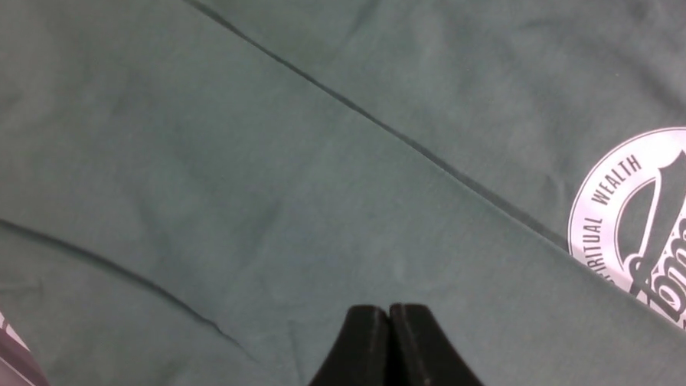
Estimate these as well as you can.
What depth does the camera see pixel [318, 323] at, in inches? 10.6
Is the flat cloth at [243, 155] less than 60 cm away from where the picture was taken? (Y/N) Y
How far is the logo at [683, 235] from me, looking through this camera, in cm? 25.3
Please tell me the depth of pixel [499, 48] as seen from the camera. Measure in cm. 25.9
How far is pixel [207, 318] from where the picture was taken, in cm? 27.8
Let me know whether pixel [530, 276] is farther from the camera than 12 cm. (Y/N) Y
